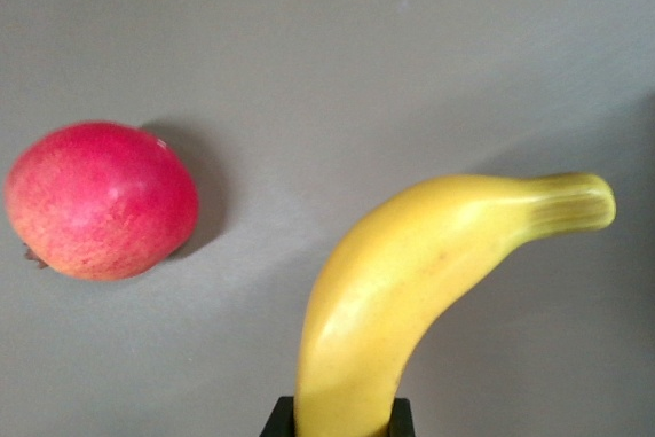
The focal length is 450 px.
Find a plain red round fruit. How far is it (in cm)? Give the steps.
Position in the image: (101, 200)
Opposite edges: (29, 248), (173, 152)
Size in pixels = sqrt((173 - 29)**2 + (248 - 152)**2) = 173 px
Physical size ~ 7.5 cm
Distance = focal length * physical size / size in pixels = 450 * 7.5 / 173 = 19.5 cm
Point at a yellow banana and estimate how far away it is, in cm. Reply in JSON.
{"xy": [429, 259], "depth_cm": 12.4}
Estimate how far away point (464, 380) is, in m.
0.26
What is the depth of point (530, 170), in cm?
24.2
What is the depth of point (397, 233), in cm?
12.5
